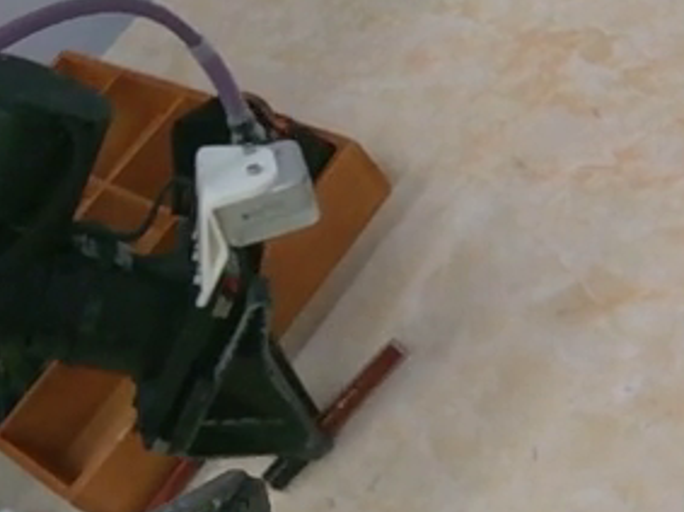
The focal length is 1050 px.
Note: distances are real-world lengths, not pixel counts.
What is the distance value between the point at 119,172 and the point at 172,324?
28.2 centimetres

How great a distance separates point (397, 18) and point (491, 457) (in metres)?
0.383

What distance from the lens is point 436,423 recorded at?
0.554 metres

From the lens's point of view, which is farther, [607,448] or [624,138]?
[624,138]

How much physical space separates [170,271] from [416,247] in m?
0.183

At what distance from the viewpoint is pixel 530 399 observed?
53.1 centimetres

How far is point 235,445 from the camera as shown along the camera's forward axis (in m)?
0.552

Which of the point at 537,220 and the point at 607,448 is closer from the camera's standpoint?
the point at 607,448

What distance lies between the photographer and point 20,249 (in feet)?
1.511

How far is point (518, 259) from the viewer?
23.28 inches

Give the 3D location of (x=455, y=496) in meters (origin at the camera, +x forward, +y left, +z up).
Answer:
(0.521, -0.057, -0.121)

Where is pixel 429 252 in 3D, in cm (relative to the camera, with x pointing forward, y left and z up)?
(63.1, -5.3, 0.2)

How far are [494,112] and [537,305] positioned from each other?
16.2 centimetres

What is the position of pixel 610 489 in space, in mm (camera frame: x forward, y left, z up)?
(476, -126, -110)

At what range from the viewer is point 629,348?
0.517 metres

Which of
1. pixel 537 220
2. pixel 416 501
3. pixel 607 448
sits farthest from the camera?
pixel 537 220

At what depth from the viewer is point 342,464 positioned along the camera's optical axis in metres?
0.571

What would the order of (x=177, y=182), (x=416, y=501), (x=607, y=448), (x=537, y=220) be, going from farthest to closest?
(x=177, y=182) → (x=537, y=220) → (x=416, y=501) → (x=607, y=448)

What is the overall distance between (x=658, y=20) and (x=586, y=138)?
0.100m

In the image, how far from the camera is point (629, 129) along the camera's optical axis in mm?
606

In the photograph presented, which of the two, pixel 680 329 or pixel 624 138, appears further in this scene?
pixel 624 138

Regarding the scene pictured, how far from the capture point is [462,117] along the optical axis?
68.9cm

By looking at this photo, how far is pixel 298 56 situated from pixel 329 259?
22.1cm
